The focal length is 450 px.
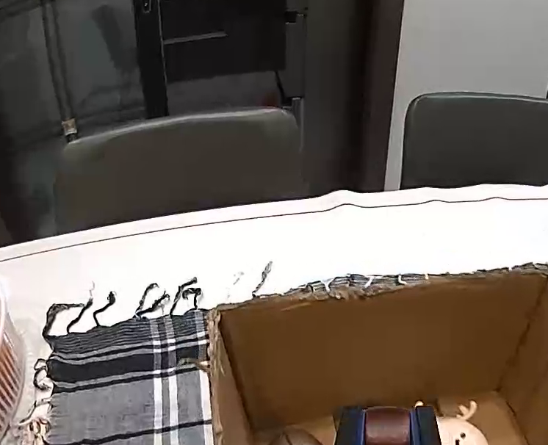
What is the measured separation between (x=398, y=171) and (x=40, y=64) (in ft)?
4.30

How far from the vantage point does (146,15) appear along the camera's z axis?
125.8 cm

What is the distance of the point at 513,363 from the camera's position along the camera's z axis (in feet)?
1.04

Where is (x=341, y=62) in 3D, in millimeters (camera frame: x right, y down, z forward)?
(212, -579, 1542)

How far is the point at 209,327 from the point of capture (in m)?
0.25

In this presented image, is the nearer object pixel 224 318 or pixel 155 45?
pixel 224 318

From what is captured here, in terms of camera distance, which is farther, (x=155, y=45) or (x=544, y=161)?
(x=155, y=45)

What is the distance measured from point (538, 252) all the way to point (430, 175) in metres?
0.22

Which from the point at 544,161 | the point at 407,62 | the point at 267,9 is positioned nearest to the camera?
the point at 544,161

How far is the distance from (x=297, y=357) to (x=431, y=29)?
127.5cm

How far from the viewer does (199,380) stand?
394 mm

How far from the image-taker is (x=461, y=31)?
1.26 meters

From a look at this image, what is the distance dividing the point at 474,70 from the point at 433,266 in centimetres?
112.0

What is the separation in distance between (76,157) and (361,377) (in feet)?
1.63

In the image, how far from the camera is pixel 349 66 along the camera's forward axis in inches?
61.17

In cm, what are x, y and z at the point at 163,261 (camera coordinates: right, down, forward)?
(-13.5, 4.2, 53.9)

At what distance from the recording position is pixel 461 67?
1.33m

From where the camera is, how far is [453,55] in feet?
4.30

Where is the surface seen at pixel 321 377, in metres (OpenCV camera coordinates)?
(0.031, 0.108, 0.304)

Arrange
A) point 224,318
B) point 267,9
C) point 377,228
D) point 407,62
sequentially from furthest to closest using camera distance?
point 267,9 → point 407,62 → point 377,228 → point 224,318

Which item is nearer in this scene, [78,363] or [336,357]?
[336,357]

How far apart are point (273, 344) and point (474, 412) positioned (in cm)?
18.8

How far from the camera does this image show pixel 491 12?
1219 mm
